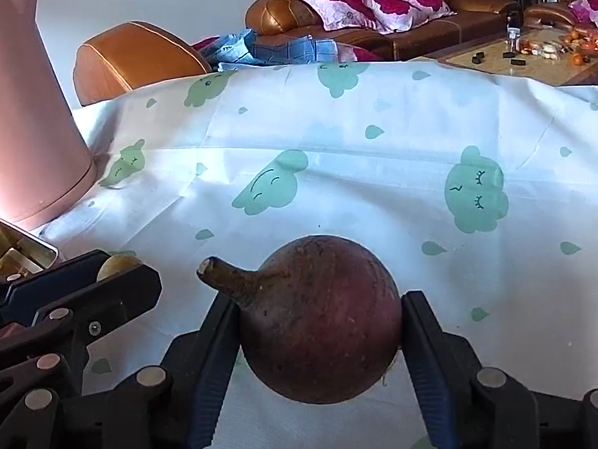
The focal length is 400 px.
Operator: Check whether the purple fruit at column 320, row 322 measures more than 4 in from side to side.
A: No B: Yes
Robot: A
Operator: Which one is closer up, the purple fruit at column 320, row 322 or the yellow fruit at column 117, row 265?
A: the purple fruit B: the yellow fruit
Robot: A
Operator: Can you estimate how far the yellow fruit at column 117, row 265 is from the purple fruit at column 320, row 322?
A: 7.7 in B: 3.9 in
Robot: B
